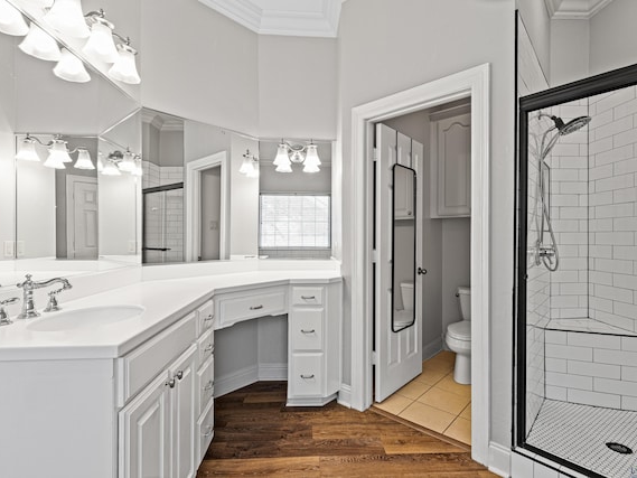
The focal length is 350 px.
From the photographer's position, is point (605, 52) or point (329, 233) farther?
point (329, 233)

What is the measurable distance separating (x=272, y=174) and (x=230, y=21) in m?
1.20

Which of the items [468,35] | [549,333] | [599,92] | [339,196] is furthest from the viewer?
[339,196]

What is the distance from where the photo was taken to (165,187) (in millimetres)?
2426

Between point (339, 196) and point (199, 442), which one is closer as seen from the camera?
point (199, 442)

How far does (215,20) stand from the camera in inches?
106

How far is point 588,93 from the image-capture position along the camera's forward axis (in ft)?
5.11

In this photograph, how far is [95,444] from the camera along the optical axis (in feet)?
3.45

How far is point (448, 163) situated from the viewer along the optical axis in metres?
3.49

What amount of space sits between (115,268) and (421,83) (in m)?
2.07

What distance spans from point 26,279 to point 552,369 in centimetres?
291

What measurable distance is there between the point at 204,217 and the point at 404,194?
152cm

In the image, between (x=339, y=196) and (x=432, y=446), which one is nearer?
(x=432, y=446)

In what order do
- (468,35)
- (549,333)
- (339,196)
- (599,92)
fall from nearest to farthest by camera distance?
1. (599,92)
2. (468,35)
3. (549,333)
4. (339,196)

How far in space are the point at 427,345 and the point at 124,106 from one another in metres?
3.15

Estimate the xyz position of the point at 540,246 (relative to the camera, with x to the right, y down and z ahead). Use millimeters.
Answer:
(1315, 47, 2085)

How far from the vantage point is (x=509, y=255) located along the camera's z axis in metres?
1.77

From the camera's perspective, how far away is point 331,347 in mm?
2485

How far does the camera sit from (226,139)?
276cm

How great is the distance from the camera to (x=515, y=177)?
5.73 feet

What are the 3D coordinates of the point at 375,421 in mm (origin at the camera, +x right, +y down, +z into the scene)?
(370, 1180, 2288)

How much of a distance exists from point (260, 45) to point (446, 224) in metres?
2.42

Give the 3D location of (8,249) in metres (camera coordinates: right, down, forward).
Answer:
(-1.21, 0.04, 1.40)
